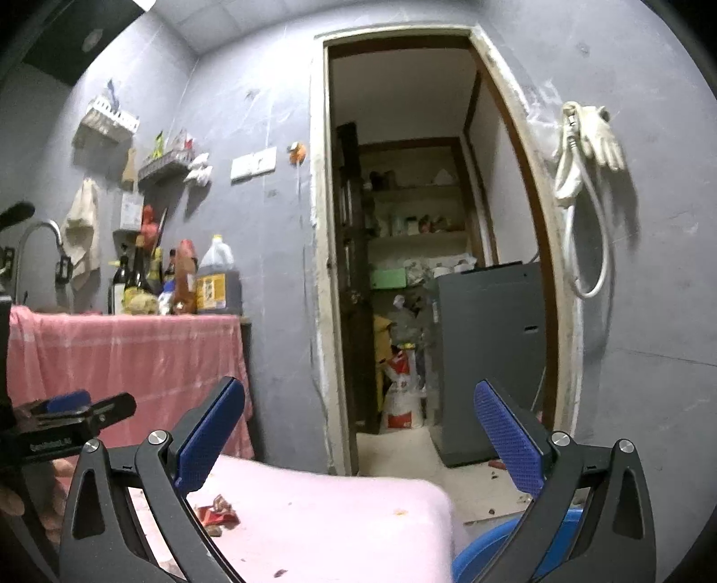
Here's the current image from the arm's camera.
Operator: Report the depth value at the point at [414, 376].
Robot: 1583 millimetres
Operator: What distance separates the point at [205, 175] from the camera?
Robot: 798 millimetres
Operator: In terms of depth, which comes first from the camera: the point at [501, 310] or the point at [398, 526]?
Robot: the point at [398, 526]
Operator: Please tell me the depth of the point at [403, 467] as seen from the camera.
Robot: 1087 millimetres
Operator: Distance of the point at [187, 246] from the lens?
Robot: 769 millimetres
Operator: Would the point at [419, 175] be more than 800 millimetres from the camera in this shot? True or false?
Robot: true
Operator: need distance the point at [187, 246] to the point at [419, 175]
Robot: 1812 millimetres
